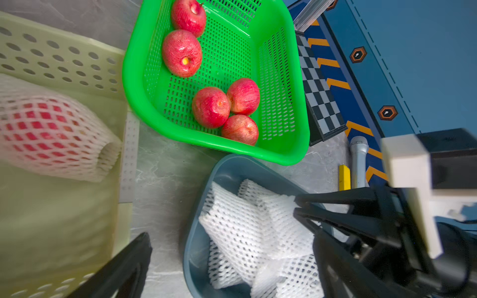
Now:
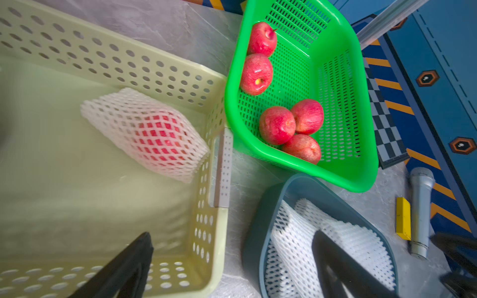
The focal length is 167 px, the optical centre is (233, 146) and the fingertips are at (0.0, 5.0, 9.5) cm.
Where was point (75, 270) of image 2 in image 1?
out of view
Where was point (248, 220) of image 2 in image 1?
[187, 211]
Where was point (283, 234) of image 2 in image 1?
[208, 218]
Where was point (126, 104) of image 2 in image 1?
out of view
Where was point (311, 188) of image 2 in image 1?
[249, 167]
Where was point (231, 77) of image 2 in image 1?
[130, 52]
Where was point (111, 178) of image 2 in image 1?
out of view
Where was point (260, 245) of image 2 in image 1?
[188, 234]
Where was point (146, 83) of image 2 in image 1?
[25, 66]
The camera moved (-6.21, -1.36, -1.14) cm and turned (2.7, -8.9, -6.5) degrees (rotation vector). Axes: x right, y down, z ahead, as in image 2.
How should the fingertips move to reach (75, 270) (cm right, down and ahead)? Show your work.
Match in image 1: out of view, so can't triangulate
Depth by eye ≈ 15.2 cm
Right of the camera ≈ -14.3 cm
Down from the camera ≈ 10.6 cm
From the fingertips = (right, down, depth) - fingertips = (-14.3, 10.6, 15.2) - (0.0, 5.0, 9.5) = (-14.3, 5.6, 5.7) cm
Between the fingers? no
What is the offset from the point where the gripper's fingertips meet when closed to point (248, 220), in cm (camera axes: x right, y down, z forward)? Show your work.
Match in image 1: (187, 211)
Lens distortion: small
Without the rotation = (187, 211) rotated by (-2.7, 8.9, 6.5) degrees = (206, 214)
Parallax in x = 206 - 248 = -42 px
Pixels from centre = 206 - 233 = -27 px
Depth = (focal length * move right - pixels from centre * move ahead) / parallax = (167 * (-6.21) - (-27) * (-1.14)) / (-42) = (-1037.07 - 30.78) / (-42) = -1067.85 / (-42) = 25.4 cm
Right of the camera ≈ 2.4 cm
Down from the camera ≈ 10.6 cm
From the fingertips = (right, down, depth) - fingertips = (2.4, 10.6, 25.4) - (0.0, 5.0, 9.5) = (2.4, 5.6, 15.9) cm
Between the fingers? no
